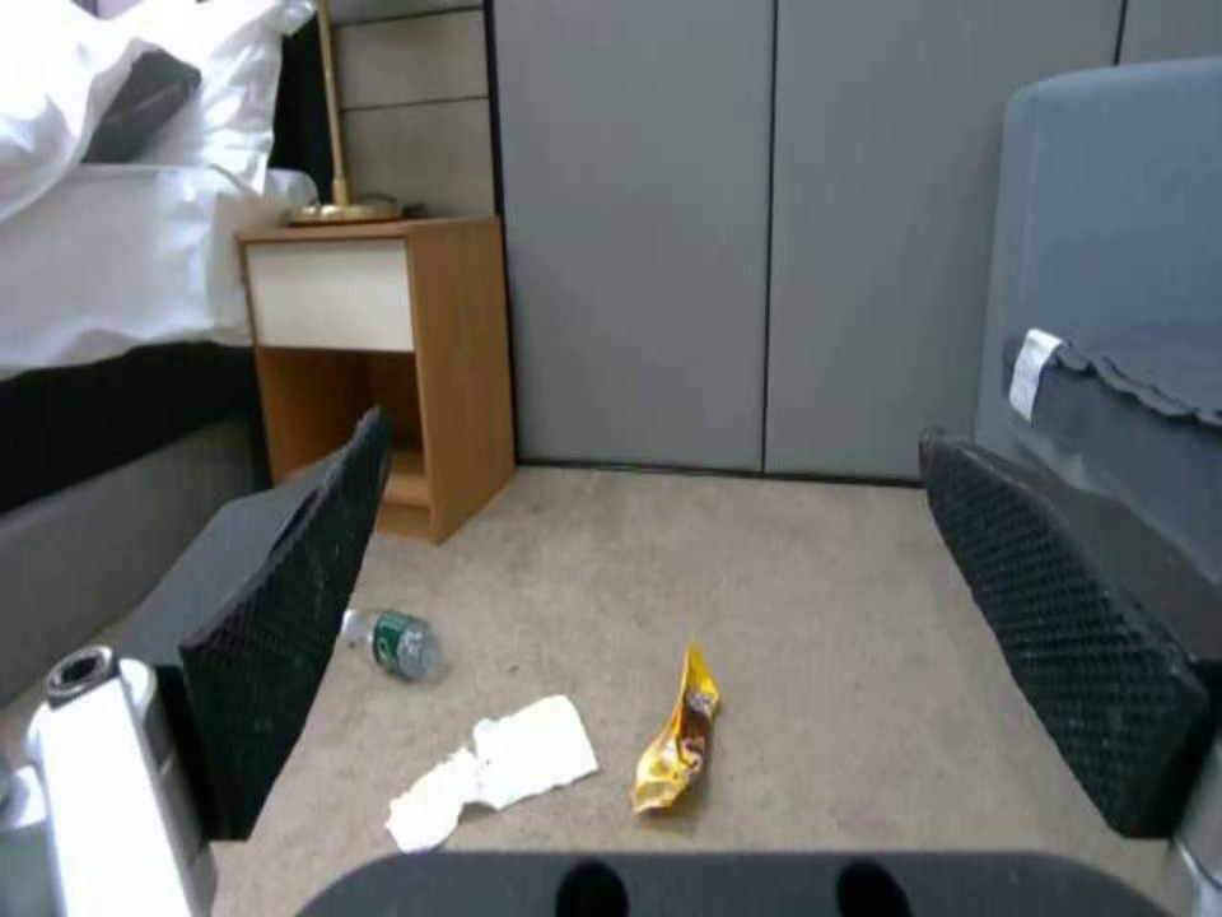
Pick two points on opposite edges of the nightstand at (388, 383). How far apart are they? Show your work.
Actual size ~ 46.5 cm
Opposite edges: (261, 391), (509, 376)
Apparent size = sqrt((509 - 261)**2 + (391 - 376)**2) = 248 px
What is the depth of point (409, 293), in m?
1.005
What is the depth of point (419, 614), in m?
0.940
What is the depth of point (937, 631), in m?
0.860
